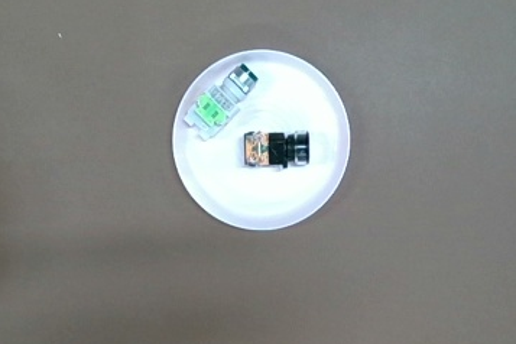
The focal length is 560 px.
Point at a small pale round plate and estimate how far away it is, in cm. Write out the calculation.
Location: (292, 97)
Edges: (260, 49), (260, 229)
Apparent span = 229 - 49 = 180 px
Real span ≈ 18.5 cm
Distance = focal length × real span / apparent span = 560 × 18.5 / 180 = 57.6 cm
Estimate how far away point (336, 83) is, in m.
0.584
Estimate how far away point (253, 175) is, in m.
0.603
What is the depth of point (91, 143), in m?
0.607
